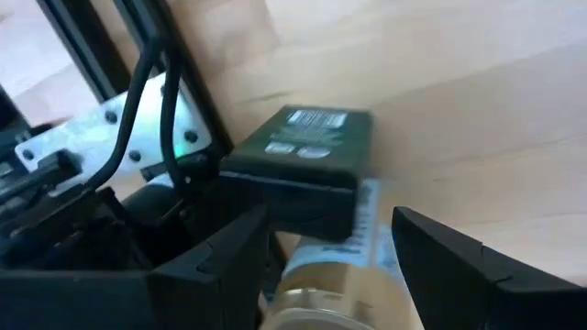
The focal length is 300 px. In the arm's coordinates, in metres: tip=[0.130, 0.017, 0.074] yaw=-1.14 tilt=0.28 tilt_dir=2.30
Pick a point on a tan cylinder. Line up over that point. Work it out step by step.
Tan cylinder: at (320, 298)
Going straight down, the gripper lands at: (326, 212)
Gap right in the image: about 0.003 m
Gap up in the image: about -0.019 m
Image right, in the arm's axes = (cos(yaw), sin(yaw)) = (cos(-1.14), sin(-1.14)) = (0.418, -0.909)
Image up, in the arm's axes = (-sin(yaw), cos(yaw)) = (0.909, 0.418)
Move = gap right * image right + gap up * image up = 0.003 * (0.418, -0.909) + (-0.019) * (0.909, 0.418) = (-0.016, -0.011) m
New position = tip + move = (0.130, 0.017) + (-0.016, -0.011) = (0.114, 0.006) m
Length of the move = sqrt((-0.016)^2 + (-0.011)^2) = 0.019 m
Lined up before the move (within 0.02 m)? 0.019 < 0.02, so yes
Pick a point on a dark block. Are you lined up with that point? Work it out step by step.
Dark block: at (303, 165)
Going straight down, the gripper lands at: (326, 212)
Gap right in the image: about -0.011 m
Gap up in the image: about 0.017 m
Image right, in the arm's axes = (cos(yaw), sin(yaw)) = (cos(-1.14), sin(-1.14)) = (0.418, -0.909)
Image up, in the arm's axes = (-sin(yaw), cos(yaw)) = (0.909, 0.418)
Move = gap right * image right + gap up * image up = -0.011 * (0.418, -0.909) + 0.017 * (0.909, 0.418) = (0.011, 0.017) m
New position = tip + move = (0.130, 0.017) + (0.011, 0.017) = (0.141, 0.034) m
Length of the move = sqrt(0.011^2 + 0.017^2) = 0.02025 m
Lined up (within 0.02 m)? 0.02025 >= 0.02, so no
